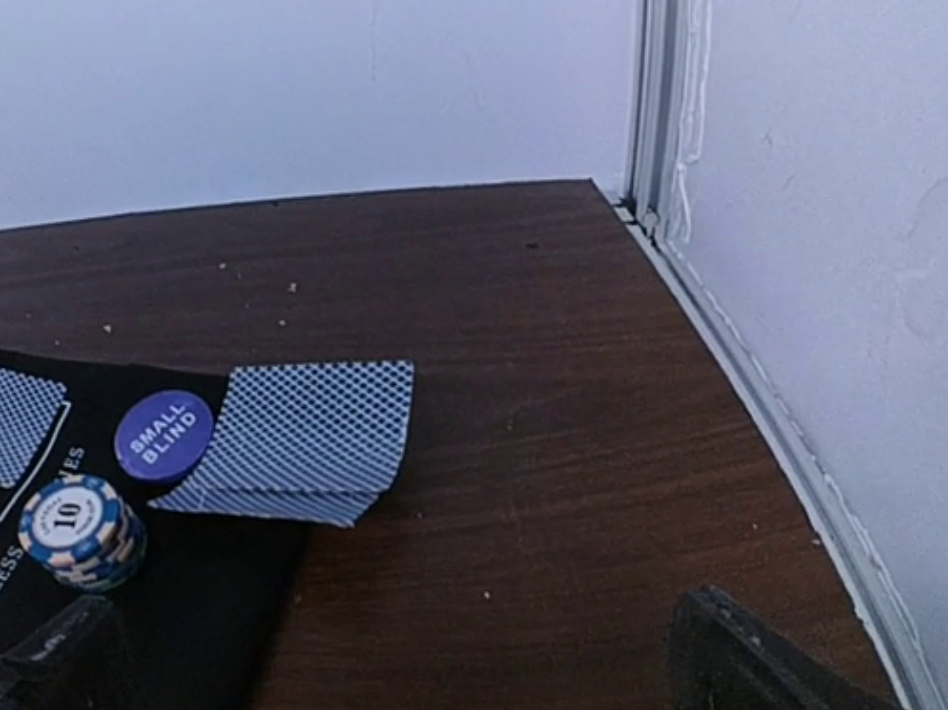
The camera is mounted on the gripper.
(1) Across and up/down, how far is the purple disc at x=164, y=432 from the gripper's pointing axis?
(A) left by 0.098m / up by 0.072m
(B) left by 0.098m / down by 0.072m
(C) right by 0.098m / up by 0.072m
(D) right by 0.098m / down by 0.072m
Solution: (B)
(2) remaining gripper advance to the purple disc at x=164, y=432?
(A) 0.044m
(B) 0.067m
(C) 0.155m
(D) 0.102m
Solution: (C)
